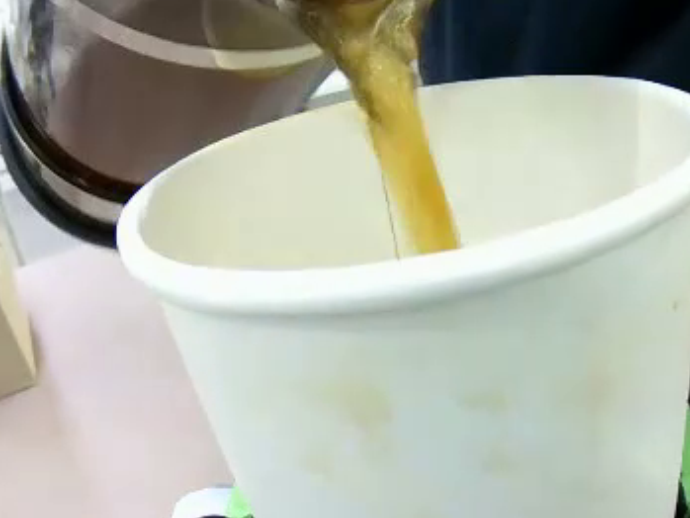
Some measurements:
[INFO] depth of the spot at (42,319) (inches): 24
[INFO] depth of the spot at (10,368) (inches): 19
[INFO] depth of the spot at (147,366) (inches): 19
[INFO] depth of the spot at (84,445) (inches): 16
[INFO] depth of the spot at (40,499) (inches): 14
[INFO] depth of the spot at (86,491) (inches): 14
